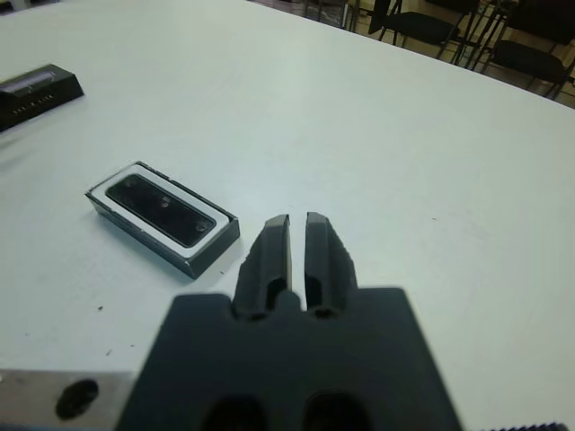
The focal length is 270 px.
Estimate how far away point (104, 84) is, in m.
0.345
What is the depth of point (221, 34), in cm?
50.1
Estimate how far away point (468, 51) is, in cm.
205.6
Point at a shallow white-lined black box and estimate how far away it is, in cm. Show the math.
Pixel: (164, 215)
Opposite edges: (143, 243), (182, 186)
Span in pixels = sqrt((182 - 143)**2 + (243 - 186)**2) = 69 px
Real span ~ 5.2 cm
Depth = focal length * real span / span in pixels = 270 * 5.2 / 69 = 20.3 cm
